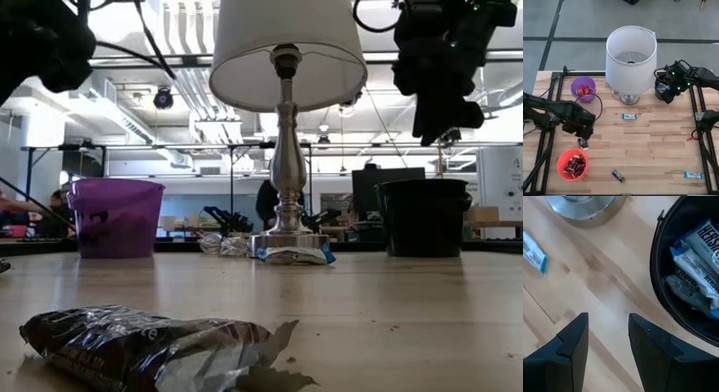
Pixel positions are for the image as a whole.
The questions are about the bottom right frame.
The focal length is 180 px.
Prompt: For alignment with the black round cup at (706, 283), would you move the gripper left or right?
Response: Right

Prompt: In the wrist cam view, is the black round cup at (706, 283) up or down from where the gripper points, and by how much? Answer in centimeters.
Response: Up 0.1 centimetres

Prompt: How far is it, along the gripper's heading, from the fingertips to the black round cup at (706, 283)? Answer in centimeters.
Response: ~7.7 centimetres

